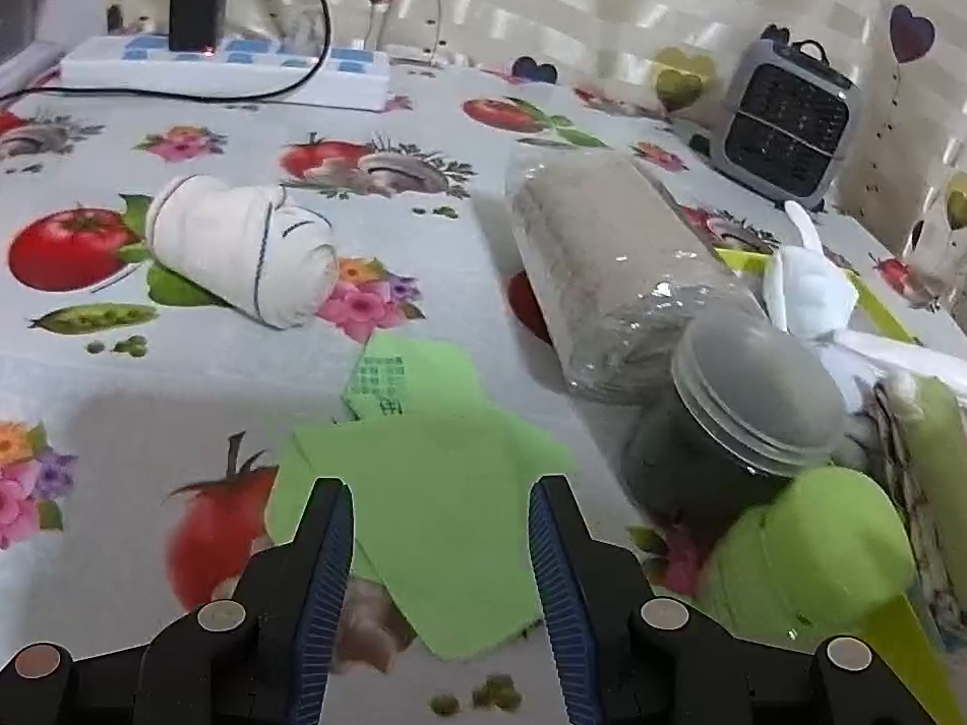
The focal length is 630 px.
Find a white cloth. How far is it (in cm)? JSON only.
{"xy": [242, 242], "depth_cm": 22.1}
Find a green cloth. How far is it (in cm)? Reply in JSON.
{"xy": [439, 467], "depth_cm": 20.6}
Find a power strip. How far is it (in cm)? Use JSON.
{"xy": [247, 67], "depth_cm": 40.7}
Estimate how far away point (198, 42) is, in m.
0.409
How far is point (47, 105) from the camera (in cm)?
37.2
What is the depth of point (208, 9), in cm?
39.4
